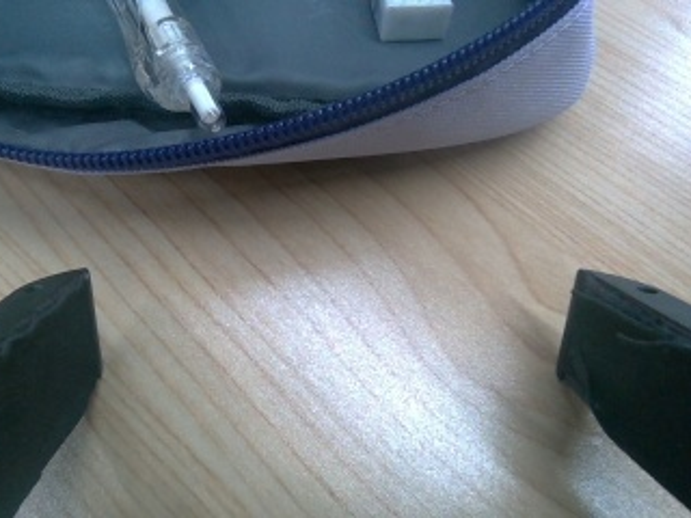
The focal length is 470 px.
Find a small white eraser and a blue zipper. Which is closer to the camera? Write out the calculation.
Small white eraser: at (419, 22), depth ~ 12.3 cm
Blue zipper: at (448, 72), depth ~ 8.4 cm
Compare the depths: 8.4 < 12.3
Answer: blue zipper
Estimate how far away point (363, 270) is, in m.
0.11
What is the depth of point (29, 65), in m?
0.12
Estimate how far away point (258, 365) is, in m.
0.10
